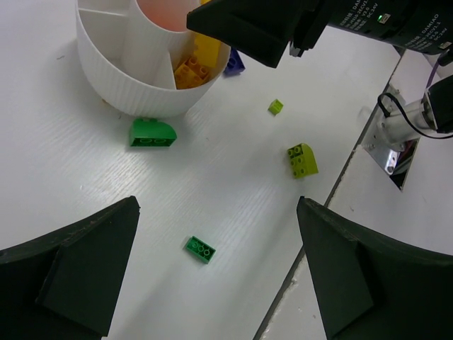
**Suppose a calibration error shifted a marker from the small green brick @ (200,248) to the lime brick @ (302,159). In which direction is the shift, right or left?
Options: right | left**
right

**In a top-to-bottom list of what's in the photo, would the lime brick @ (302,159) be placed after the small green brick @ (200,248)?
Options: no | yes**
no

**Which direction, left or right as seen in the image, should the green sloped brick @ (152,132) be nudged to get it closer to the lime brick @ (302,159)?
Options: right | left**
right

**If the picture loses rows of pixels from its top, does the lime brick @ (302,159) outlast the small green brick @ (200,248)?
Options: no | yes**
no

